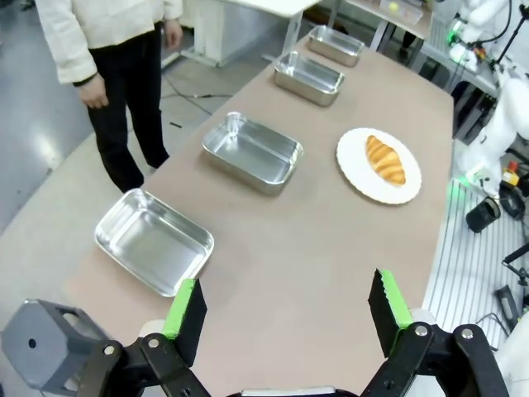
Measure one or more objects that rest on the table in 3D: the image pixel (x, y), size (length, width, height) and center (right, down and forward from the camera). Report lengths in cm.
- silver metal tray: [162, 247]; [18.2, 12.7, 4.2]; [-19.1, 7.3, 48.5] cm
- silver metal tray: [264, 158]; [18.6, 13.8, 5.2]; [-2.9, -9.0, 61.0] cm

